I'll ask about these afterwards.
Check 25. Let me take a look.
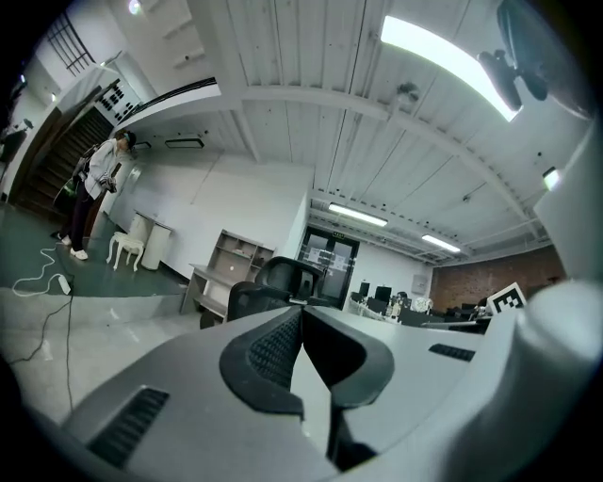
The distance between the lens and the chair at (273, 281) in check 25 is 0.58 meters.
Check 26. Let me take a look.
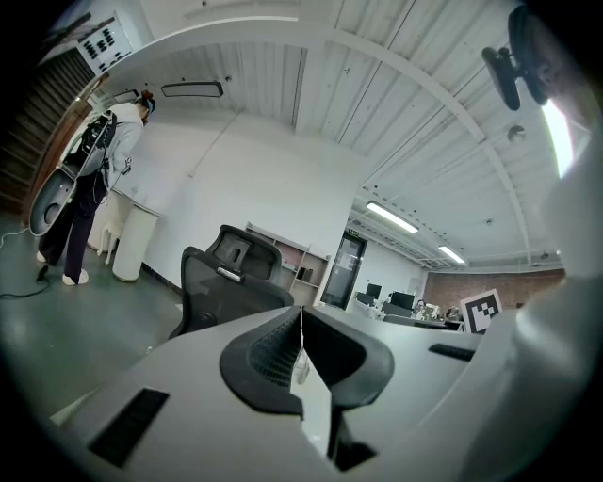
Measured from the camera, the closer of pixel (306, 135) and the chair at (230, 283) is the chair at (230, 283).
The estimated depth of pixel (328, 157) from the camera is 1.74 meters.
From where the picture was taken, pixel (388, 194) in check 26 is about 2.27 meters away.
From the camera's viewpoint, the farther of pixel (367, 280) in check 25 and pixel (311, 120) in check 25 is pixel (367, 280) in check 25.
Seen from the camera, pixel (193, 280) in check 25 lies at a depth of 1.50 meters.
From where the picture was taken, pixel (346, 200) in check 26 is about 1.65 meters away.
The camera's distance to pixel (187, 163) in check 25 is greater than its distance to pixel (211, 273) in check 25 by 0.78 meters.
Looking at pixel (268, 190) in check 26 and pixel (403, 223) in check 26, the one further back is pixel (403, 223) in check 26.
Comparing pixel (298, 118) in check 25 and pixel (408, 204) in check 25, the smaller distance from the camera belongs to pixel (298, 118) in check 25.
